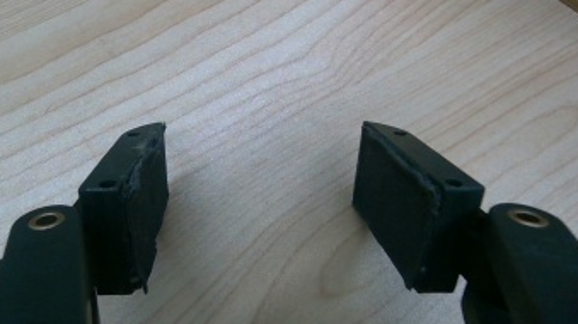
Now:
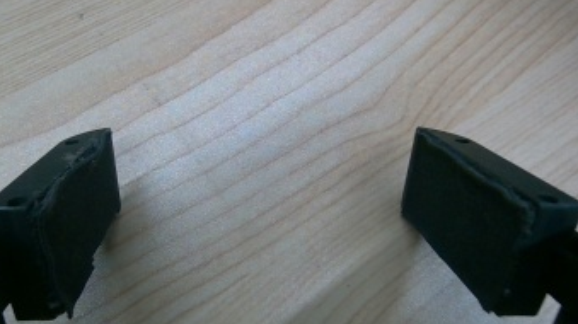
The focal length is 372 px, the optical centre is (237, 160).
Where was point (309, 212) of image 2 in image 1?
[238, 143]
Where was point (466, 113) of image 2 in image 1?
[387, 62]
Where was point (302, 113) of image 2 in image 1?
[239, 62]
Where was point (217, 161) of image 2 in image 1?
[160, 102]
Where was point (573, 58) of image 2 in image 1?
[489, 16]
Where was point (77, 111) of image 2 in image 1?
[42, 63]
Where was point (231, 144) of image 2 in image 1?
[173, 88]
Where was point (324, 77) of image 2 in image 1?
[262, 33]
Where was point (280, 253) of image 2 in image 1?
[209, 176]
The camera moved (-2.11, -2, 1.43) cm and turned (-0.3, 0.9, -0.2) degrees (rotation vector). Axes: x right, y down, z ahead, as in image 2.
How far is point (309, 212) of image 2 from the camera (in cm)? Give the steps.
Same point in image 1: (238, 143)
Lens distortion: small
With the camera's turn undone = (238, 143) rotated by (0.3, -0.9, 0.2) degrees = (232, 141)
Parallax in x = 232 - 309 = -77 px
Pixels from centre = 232 - 237 = -5 px
Depth = (focal length × move right - pixels from centre × move ahead) / parallax = (372 × (-2.11) - (-5) × 1.43) / (-77) = (-784.92 - (-7.15)) / (-77) = -777.77 / (-77) = 10.1 cm
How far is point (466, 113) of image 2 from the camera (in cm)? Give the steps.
Same point in image 1: (387, 62)
Lens distortion: small
With the camera's turn undone = (387, 62) rotated by (0.3, -0.9, 0.2) degrees = (381, 61)
Parallax in x = 381 - 466 = -85 px
Pixels from centre = 381 - 237 = 144 px
Depth = (focal length × move right - pixels from centre × move ahead) / parallax = (372 × (-2.11) - 144 × 1.43) / (-85) = (-784.92 - 205.92) / (-85) = -990.84 / (-85) = 11.7 cm
